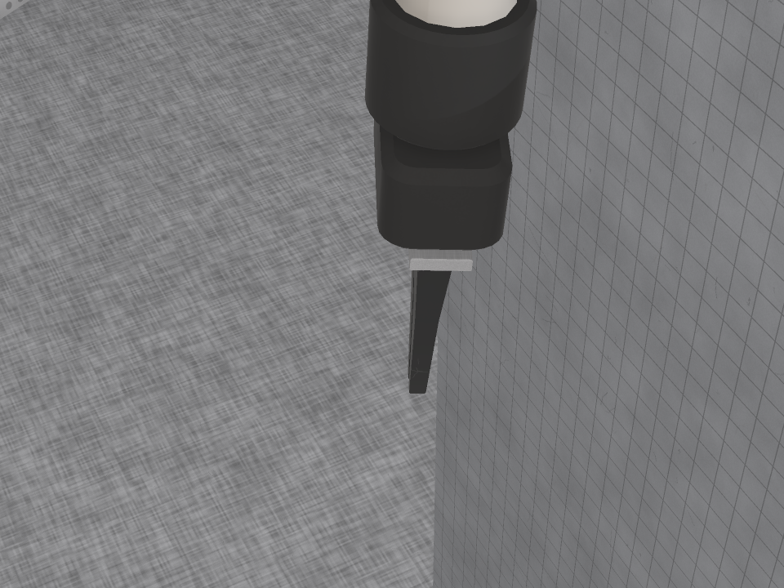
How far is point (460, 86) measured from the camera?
52.7 centimetres

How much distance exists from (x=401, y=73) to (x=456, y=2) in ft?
0.110

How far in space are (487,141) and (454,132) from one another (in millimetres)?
15

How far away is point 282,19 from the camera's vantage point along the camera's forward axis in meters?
2.768

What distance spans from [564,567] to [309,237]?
50.76 inches

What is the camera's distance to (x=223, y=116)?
8.398ft

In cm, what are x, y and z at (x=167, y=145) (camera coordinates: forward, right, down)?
(250.4, -37.3, -24.6)

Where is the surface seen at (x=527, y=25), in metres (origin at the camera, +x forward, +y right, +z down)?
(0.527, 0.047, -0.094)

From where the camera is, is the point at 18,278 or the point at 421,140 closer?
the point at 421,140

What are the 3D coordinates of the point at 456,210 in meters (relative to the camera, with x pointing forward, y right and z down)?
(0.550, 0.023, -0.031)

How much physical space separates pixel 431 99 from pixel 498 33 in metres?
0.033

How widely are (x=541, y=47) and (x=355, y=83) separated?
5.805 ft

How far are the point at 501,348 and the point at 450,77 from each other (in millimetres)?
569

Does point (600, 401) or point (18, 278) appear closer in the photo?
point (600, 401)

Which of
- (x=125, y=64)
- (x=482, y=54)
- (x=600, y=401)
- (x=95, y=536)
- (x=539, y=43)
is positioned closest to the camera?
(x=482, y=54)

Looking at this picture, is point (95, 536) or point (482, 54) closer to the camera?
point (482, 54)

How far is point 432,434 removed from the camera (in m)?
2.048

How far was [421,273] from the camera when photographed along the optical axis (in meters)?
0.596

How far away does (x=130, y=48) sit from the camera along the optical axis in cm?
270.5

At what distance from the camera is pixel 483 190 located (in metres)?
0.544

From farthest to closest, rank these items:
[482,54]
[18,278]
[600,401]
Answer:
[18,278] → [600,401] → [482,54]

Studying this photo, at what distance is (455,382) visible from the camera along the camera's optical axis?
118.8 cm

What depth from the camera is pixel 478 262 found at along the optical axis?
3.492ft
